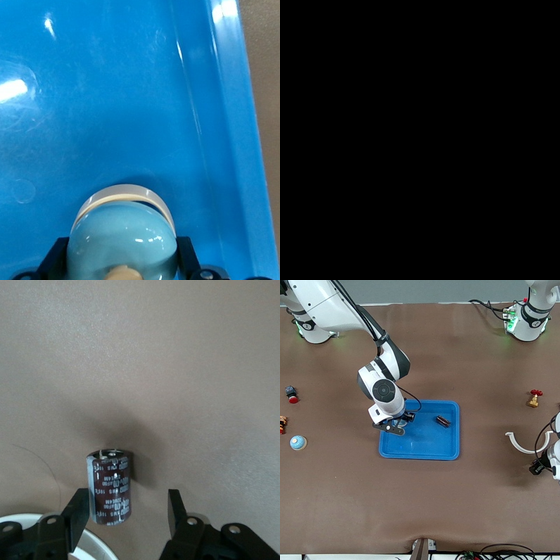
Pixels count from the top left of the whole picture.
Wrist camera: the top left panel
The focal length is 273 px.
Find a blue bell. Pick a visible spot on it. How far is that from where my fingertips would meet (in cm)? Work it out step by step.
Where the fingertips would meet: pixel (123, 248), depth ≈ 16.4 cm
Blue bell: pixel (122, 261), depth ≈ 12.2 cm
Ahead = object depth − fingertip depth = 12.2 − 16.4 = -4.2 cm
Right of the fingertips ≈ 0.2 cm
Down from the fingertips ≈ -0.9 cm
Distance = √(ahead² + right² + down²) = √((-4.2)² + 0.2² + (-0.9)²) = 4.3 cm
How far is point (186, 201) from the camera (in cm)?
17.2
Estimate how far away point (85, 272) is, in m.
0.12
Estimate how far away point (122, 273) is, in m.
0.12
